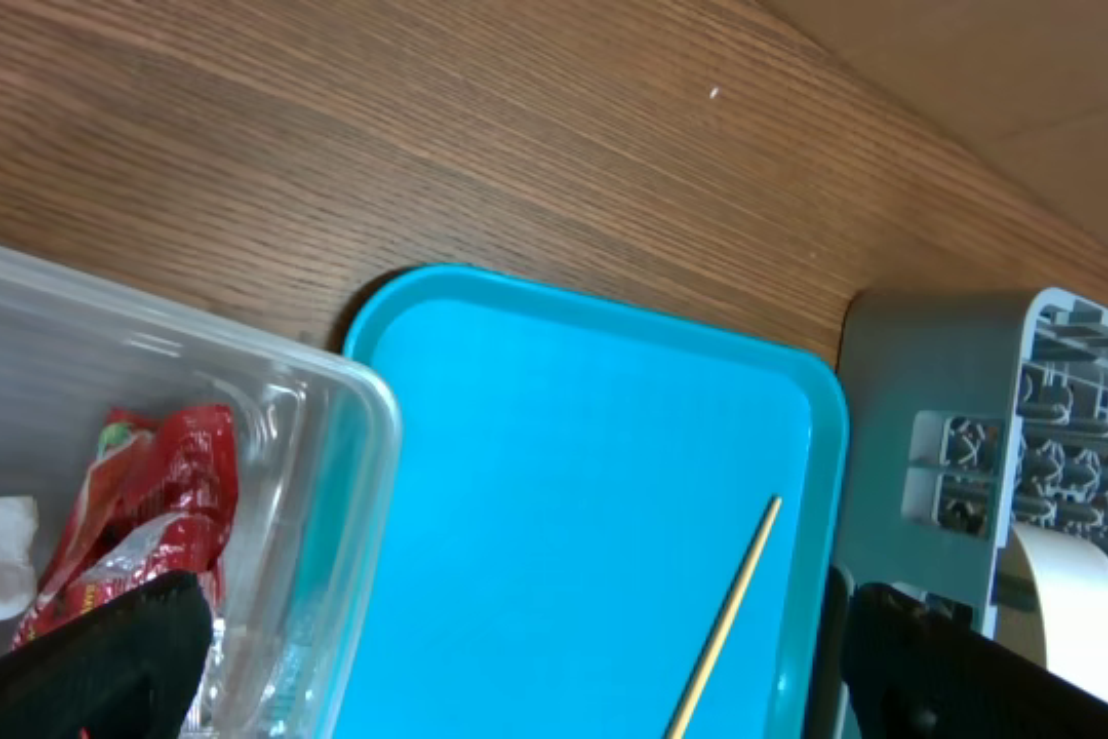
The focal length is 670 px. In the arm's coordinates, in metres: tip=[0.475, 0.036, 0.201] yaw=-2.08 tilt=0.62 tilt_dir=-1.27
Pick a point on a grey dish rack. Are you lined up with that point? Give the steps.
Grey dish rack: pixel (1014, 386)
Going straight down, the gripper lands at: (359, 483)
Offset right in the image ≈ 0.324 m
Offset up in the image ≈ 0.024 m
Image right, in the arm's axes = (cos(yaw), sin(yaw)) = (cos(-2.08), sin(-2.08)) = (-0.487, -0.873)
Image up, in the arm's axes = (-sin(yaw), cos(yaw)) = (0.873, -0.487)
Move = offset right * image right + offset up * image up = 0.324 * (-0.487, -0.873) + 0.024 * (0.873, -0.487) = (-0.137, -0.295) m
Target = tip + move = (0.475, 0.036) + (-0.137, -0.295) = (0.338, -0.259) m
Length of the move = sqrt((-0.137)^2 + (-0.295)^2) = 0.325 m
Lined up (within 0.02 m)? 0.325 >= 0.02, so no
